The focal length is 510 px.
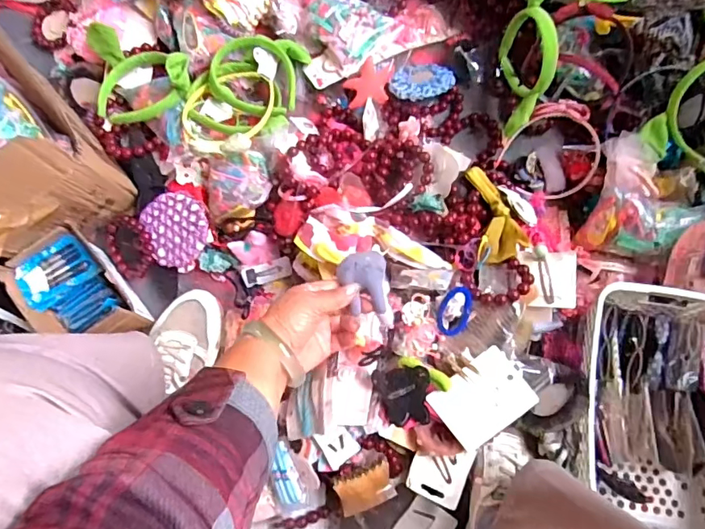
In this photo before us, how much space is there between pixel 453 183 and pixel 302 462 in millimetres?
394

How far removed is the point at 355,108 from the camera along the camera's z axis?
0.760 meters

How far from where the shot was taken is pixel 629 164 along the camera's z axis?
63.7 cm

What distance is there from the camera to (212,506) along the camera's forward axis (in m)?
0.291

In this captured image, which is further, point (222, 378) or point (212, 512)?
point (222, 378)

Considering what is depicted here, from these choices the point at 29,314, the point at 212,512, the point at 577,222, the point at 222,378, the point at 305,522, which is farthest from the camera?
the point at 577,222

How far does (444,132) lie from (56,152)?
50.6cm

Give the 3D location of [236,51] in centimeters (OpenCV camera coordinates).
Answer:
(-16.6, -30.7, 73.2)

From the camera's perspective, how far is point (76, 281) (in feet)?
1.987

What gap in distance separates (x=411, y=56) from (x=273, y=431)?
2.058ft

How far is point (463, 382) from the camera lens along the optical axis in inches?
22.42

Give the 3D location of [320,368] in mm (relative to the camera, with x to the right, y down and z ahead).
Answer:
(-39, 129, 630)

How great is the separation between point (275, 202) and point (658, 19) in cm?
53.8

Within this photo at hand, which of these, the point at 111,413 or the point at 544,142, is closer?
the point at 111,413

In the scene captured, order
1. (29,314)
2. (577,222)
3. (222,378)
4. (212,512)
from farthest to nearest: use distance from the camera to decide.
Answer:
(577,222), (29,314), (222,378), (212,512)

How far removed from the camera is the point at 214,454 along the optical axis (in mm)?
317

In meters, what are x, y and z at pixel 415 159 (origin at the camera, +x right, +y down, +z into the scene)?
(0.082, -0.139, 0.672)

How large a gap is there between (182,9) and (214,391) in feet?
1.952

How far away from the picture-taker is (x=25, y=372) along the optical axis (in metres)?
0.286

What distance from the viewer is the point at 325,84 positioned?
0.761 meters

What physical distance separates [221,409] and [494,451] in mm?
400

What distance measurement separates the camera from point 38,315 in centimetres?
58.7
